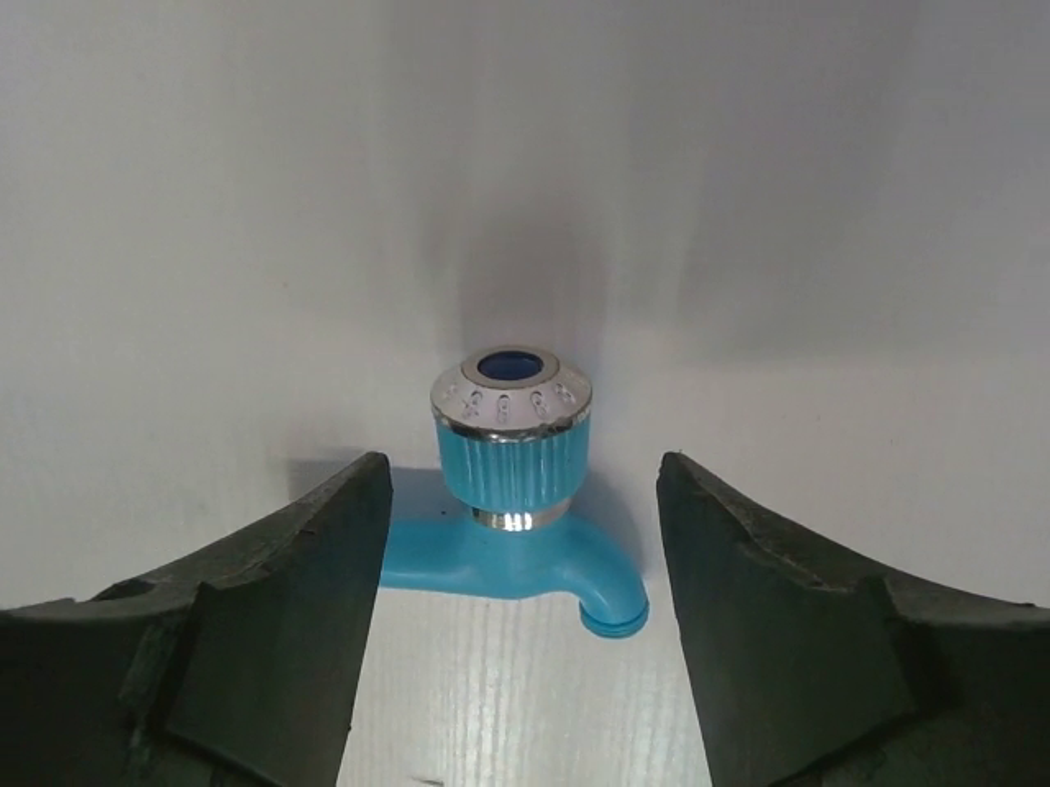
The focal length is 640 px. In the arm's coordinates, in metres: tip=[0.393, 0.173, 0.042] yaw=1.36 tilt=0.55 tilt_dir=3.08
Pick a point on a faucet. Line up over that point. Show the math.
Faucet: at (512, 409)
Where the gripper would land: (522, 465)
Offset right in the picture: about -0.002 m
Offset up in the picture: about 0.014 m
Picture right, in the arm's axes = (cos(yaw), sin(yaw)) = (cos(1.36), sin(1.36)) = (0.209, 0.978)
Picture up, in the arm's axes = (-sin(yaw), cos(yaw)) = (-0.978, 0.209)
Move = offset right * picture right + offset up * picture up = -0.002 * (0.209, 0.978) + 0.014 * (-0.978, 0.209) = (-0.014, 0.001) m
Target = tip + move = (0.393, 0.173) + (-0.014, 0.001) = (0.379, 0.174) m
Distance to move = sqrt((-0.014)^2 + 0.001^2) = 0.014 m
Lined up before moving (within 0.02 m)? 0.014 < 0.02, so yes
